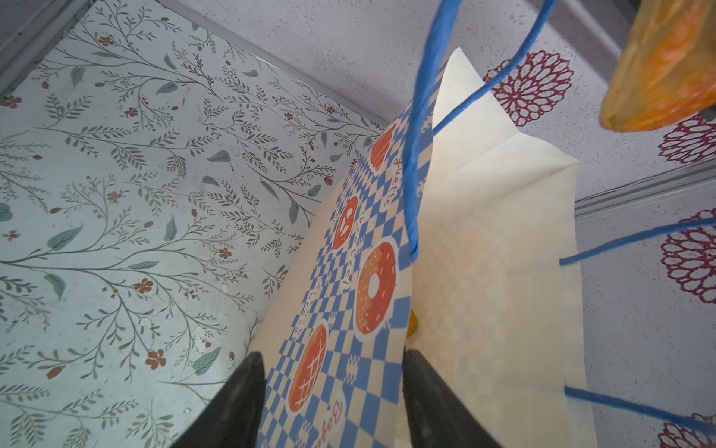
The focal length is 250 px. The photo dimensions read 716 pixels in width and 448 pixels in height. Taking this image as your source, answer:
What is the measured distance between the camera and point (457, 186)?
0.913ft

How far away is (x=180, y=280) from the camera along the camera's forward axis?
0.302 m

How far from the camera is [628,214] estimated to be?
0.654 m

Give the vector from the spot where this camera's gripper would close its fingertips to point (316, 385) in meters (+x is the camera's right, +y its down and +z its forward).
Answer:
(-0.010, 0.033, 0.044)

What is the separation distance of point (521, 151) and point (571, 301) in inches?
4.65

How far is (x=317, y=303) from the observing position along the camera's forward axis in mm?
187

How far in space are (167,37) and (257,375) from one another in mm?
499

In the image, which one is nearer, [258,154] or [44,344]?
[44,344]

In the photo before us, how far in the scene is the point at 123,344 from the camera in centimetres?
26.4

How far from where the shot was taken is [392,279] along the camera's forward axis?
11.3 cm

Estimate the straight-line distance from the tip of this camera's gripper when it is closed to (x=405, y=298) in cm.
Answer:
3.6

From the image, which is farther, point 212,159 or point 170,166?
point 212,159

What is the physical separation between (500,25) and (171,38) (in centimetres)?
51.8

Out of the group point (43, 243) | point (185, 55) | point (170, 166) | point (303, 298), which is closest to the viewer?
point (303, 298)

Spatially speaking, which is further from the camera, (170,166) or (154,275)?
(170,166)

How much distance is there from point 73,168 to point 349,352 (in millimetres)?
370

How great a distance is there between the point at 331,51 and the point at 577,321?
0.504 m

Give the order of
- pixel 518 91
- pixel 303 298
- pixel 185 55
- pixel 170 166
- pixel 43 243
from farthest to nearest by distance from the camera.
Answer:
pixel 518 91, pixel 185 55, pixel 170 166, pixel 43 243, pixel 303 298

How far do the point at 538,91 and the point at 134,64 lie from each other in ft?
2.249

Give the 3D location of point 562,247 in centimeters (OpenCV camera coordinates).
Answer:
(17.0, 1.8, 18.8)

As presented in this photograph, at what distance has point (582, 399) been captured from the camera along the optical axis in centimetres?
14.3

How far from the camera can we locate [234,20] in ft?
1.461

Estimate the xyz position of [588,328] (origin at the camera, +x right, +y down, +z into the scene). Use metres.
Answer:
(0.665, 0.262, 0.658)

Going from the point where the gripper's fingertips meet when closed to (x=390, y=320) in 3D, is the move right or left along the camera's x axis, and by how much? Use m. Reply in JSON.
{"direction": "right", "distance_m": 0.023}

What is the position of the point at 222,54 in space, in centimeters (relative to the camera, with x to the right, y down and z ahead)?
(-19.1, -26.3, 42.2)

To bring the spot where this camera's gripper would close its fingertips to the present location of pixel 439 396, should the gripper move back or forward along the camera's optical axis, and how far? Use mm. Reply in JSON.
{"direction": "back", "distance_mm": 30}

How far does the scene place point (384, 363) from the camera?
96 millimetres
